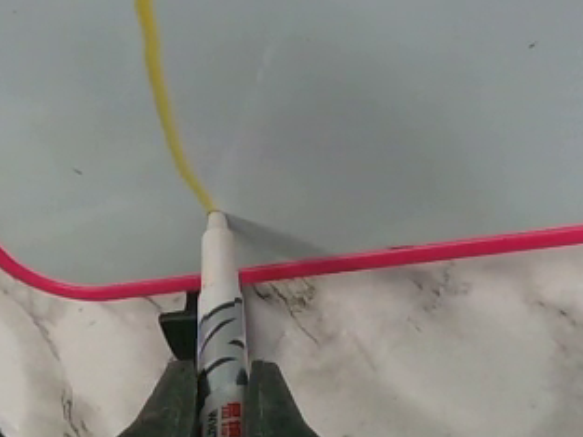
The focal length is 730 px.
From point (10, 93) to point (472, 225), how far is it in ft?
0.360

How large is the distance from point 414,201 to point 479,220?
0.017m

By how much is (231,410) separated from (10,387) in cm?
16.3

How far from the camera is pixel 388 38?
145 millimetres

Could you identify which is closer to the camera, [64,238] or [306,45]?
[306,45]

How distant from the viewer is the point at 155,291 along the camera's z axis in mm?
206

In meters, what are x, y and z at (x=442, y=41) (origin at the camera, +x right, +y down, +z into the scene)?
(0.029, -0.034, 0.146)

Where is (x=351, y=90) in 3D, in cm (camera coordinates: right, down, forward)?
(1.2, -2.6, 15.3)

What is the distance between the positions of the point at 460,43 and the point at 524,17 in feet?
0.040

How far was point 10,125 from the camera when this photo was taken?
162 millimetres

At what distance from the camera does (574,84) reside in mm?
151

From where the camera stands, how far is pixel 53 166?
0.561 ft

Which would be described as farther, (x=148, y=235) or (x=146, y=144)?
(x=148, y=235)

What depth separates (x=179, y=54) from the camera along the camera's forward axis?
0.147 m

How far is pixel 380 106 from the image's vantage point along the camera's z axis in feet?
0.511

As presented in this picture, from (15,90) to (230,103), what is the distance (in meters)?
0.045

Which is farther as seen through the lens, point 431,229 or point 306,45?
point 431,229

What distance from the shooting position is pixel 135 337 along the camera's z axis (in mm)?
241

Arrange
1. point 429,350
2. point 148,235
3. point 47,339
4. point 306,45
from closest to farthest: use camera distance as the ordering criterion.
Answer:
point 306,45 < point 148,235 < point 429,350 < point 47,339

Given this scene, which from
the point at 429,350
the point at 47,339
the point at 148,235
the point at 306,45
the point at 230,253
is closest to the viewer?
the point at 306,45

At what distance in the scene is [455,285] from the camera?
0.680 ft

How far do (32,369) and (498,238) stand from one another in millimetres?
168

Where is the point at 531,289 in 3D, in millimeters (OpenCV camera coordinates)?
(65, 20, 200)
